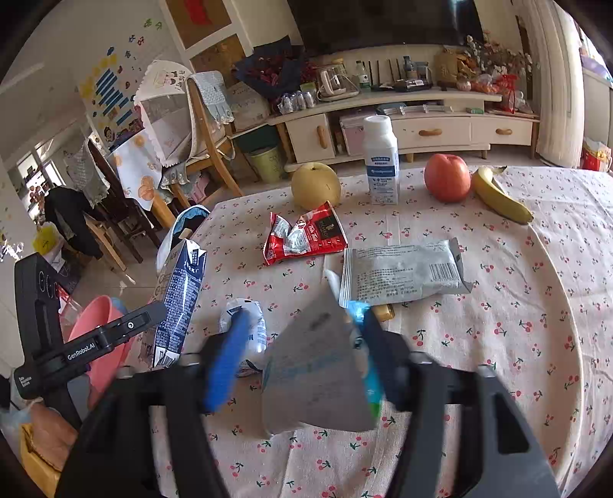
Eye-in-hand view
Which lies at the greater depth: the point at (205, 405) or the point at (249, 82)? the point at (249, 82)
quick q: the point at (155, 153) farther from cam than the point at (480, 325)? Answer yes or no. yes
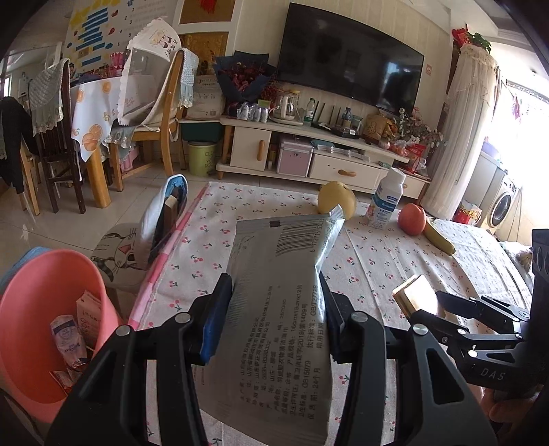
Which lies at the greater depth: the point at (253, 381) or the point at (193, 172)? the point at (193, 172)
quick q: the point at (179, 295) farther from cam than the point at (370, 195)? Answer yes or no. no
